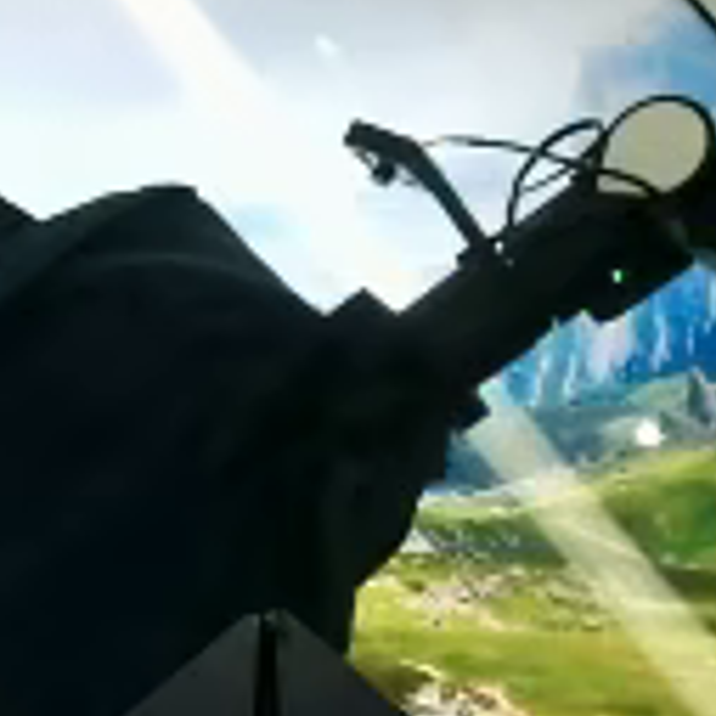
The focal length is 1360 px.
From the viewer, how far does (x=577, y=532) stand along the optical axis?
2.747 ft

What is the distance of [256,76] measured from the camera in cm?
94.1

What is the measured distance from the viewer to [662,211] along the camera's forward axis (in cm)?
62.0

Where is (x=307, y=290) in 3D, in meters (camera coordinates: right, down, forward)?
(-0.032, -0.043, 0.861)

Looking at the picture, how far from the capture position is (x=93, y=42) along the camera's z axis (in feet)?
2.961

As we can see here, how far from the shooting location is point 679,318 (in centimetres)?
96.0

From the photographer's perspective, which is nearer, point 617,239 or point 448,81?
point 617,239

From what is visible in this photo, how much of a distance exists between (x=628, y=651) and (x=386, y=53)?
0.459 m

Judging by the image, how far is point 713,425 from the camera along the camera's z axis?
92.0 centimetres

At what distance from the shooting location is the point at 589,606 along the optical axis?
32.04 inches

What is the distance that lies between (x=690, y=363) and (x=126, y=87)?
421mm

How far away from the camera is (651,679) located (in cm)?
80.2

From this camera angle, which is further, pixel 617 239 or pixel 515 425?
pixel 515 425

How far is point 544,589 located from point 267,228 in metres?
0.285

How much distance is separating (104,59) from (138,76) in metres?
0.025

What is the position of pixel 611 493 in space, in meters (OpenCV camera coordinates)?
(0.158, 0.085, 0.863)

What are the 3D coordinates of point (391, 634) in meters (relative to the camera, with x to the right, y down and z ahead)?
(0.019, 0.155, 0.758)

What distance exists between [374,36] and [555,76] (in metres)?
0.145

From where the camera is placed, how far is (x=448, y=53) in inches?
40.27

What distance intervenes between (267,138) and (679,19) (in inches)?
16.08
